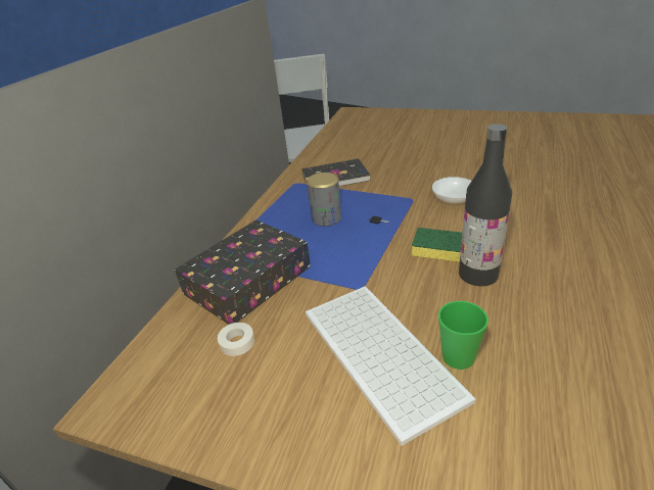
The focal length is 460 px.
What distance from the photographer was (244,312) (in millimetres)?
850

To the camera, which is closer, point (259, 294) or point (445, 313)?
point (445, 313)

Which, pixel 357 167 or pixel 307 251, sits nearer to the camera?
pixel 307 251

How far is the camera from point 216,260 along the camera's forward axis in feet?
2.942

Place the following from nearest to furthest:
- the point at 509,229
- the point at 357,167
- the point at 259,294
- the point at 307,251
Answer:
the point at 259,294, the point at 307,251, the point at 509,229, the point at 357,167

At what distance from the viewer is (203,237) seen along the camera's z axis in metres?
1.483

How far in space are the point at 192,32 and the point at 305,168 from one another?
507mm

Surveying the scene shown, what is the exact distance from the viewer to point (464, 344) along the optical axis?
0.672 metres

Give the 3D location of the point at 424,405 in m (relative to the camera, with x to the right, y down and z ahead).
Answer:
(0.140, 0.231, 0.653)

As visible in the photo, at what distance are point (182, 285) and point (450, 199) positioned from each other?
640 mm

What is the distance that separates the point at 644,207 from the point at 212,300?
3.195 ft

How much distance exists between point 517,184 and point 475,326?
0.601 meters

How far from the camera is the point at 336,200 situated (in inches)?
41.66

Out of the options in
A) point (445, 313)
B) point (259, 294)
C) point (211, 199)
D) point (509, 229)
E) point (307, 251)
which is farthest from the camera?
point (211, 199)

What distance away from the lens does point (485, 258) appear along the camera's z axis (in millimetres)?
832

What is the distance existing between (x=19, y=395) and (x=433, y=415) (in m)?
0.834

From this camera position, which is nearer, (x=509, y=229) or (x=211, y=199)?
(x=509, y=229)

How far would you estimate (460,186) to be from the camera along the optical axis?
116.7 centimetres

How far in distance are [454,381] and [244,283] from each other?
395 millimetres

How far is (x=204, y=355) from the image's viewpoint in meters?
0.788

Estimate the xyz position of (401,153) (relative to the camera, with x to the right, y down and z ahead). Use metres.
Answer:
(0.226, -0.280, 1.393)

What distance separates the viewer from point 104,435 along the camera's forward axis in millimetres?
676

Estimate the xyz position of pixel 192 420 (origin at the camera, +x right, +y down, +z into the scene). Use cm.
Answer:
(-20.2, 26.3, 68.4)
